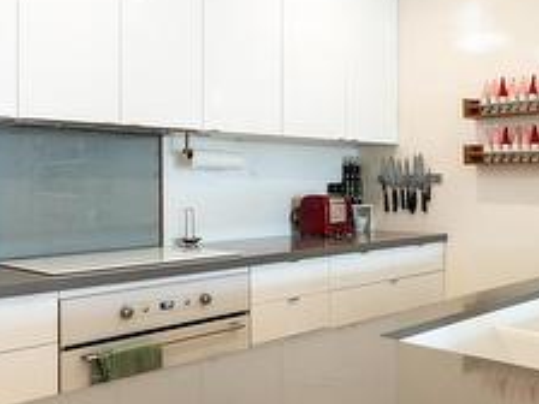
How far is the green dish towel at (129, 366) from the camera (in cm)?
203.5
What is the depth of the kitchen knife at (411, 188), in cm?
354.3
